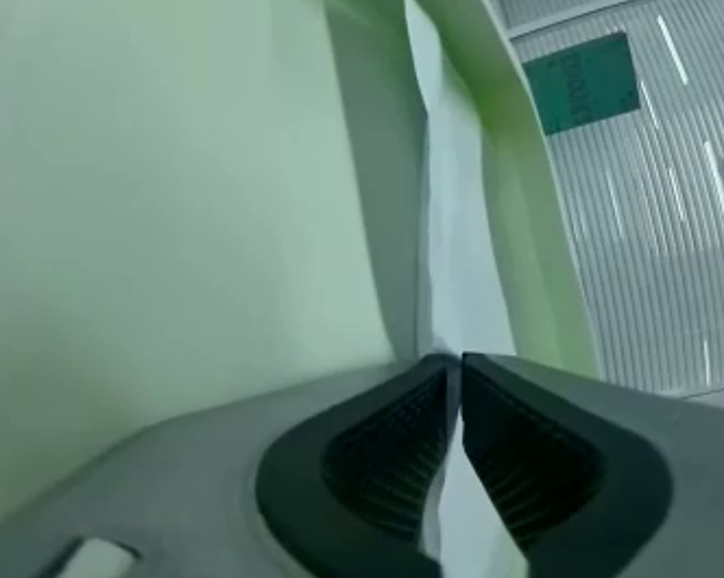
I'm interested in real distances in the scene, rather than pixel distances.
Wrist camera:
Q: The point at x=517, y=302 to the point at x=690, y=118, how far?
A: 80.7cm
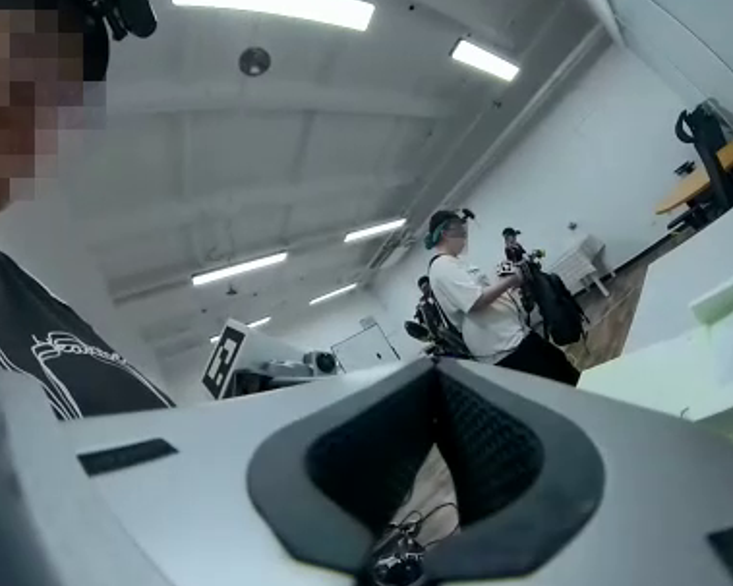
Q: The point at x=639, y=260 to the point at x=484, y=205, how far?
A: 283.7cm
